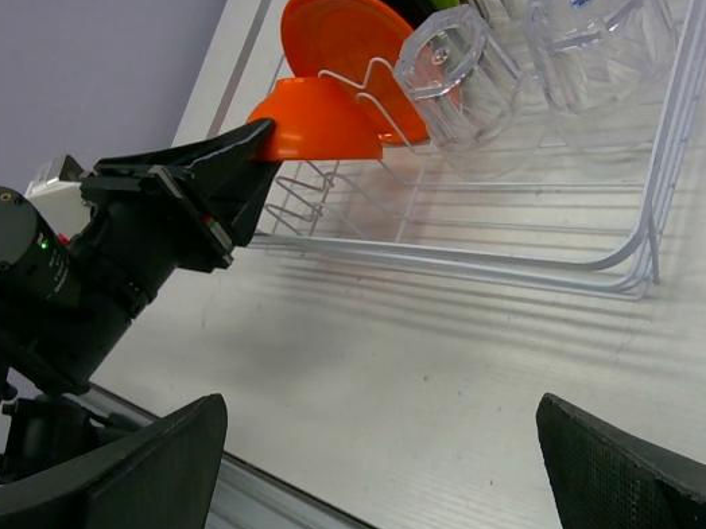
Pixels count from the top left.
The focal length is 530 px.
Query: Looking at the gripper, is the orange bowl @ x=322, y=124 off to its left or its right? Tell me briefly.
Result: Measured against the claw, the orange bowl @ x=322, y=124 lies left.
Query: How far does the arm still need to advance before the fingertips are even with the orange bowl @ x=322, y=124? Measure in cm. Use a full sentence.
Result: The gripper's remaining advance to be level with the orange bowl @ x=322, y=124 is 25.7 cm.
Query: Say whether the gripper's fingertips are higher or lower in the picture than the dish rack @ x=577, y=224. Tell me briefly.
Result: In the picture, the gripper's fingertips appear lower than the dish rack @ x=577, y=224.
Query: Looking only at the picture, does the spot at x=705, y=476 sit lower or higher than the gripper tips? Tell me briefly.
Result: In the picture, the spot at x=705, y=476 appears lower than the gripper tips.
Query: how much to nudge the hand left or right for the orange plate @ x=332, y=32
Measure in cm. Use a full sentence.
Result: For the fingers to line up with the orange plate @ x=332, y=32, the hand should shift 3.9 cm left.
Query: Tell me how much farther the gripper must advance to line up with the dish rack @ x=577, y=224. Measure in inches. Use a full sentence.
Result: The axial distance from the jaws to the dish rack @ x=577, y=224 is 7.9 in.
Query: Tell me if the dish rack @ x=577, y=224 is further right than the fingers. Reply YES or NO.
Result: YES
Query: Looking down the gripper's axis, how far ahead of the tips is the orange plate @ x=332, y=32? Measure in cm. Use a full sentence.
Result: For the fingertips to be even with the orange plate @ x=332, y=32, the arm must advance 35.7 cm.
